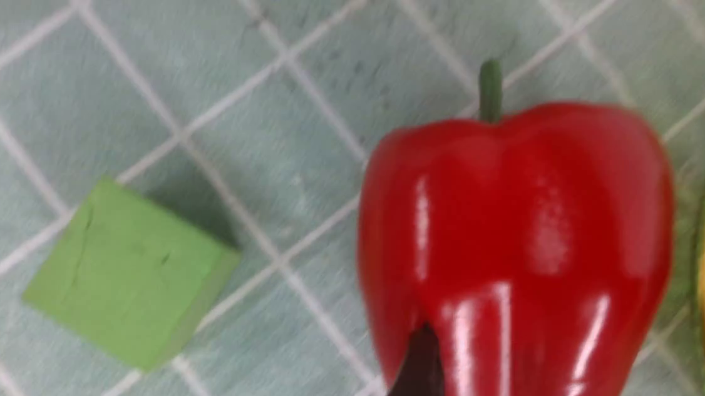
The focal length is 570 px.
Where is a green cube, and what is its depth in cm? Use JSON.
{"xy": [128, 283], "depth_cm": 13.8}
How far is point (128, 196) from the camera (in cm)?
14.0
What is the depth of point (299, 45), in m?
0.183
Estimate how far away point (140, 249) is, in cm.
13.9
